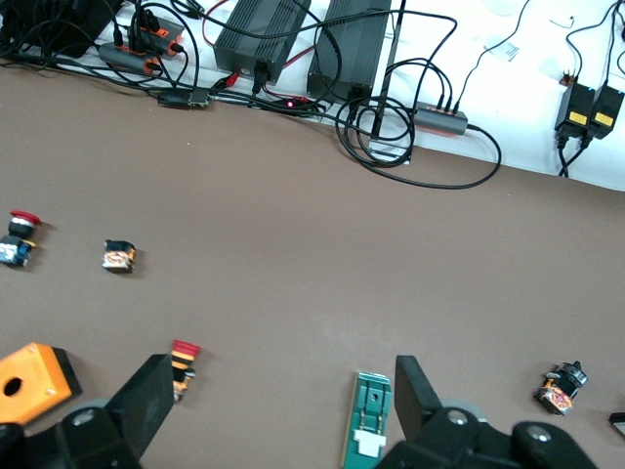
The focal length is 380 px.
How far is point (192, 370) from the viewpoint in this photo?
505mm

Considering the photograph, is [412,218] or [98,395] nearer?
[98,395]

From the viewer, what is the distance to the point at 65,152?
2.088ft

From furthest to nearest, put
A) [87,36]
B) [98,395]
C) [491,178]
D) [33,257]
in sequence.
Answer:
[87,36] → [491,178] → [33,257] → [98,395]

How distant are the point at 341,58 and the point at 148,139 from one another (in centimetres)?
37.0

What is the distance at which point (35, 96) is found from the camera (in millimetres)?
677

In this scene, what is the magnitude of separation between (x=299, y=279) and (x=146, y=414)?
45.0 cm

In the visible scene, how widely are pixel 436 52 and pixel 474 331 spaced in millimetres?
566

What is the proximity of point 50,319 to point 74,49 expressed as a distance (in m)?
0.517

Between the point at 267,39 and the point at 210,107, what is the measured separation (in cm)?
16.3

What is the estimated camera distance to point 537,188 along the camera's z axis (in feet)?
2.167

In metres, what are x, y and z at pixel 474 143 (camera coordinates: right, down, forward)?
(0.291, -0.175, 0.690)

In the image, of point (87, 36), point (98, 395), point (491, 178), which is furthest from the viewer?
point (87, 36)

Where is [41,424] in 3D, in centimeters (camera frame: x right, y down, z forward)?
(-35.0, 23.7, 48.1)

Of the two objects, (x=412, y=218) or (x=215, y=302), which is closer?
(x=215, y=302)

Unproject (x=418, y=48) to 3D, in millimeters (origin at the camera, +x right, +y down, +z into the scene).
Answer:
(215, -397, 783)

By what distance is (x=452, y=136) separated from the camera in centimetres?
69.4

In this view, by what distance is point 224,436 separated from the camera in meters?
0.490

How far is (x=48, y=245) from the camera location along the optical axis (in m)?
0.573

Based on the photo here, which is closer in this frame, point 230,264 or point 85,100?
point 230,264

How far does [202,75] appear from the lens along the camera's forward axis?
716 mm

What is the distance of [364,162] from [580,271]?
1.286 ft

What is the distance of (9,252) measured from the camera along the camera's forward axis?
53.9 cm
